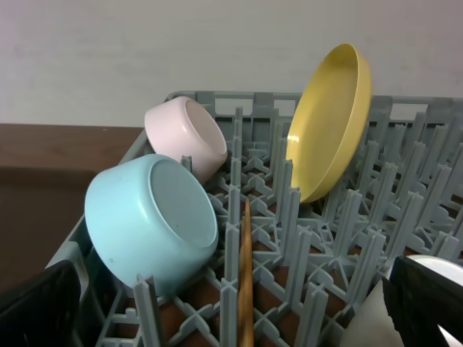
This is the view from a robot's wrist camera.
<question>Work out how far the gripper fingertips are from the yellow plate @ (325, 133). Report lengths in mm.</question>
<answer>309 millimetres</answer>
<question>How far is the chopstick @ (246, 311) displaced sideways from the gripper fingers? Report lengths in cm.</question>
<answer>right: 1.4 centimetres</answer>
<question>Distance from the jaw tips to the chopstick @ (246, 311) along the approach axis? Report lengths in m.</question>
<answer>0.104 metres</answer>
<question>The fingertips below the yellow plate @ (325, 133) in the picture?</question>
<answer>yes</answer>
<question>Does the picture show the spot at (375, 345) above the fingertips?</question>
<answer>no</answer>
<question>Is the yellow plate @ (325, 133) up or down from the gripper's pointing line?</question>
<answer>down</answer>
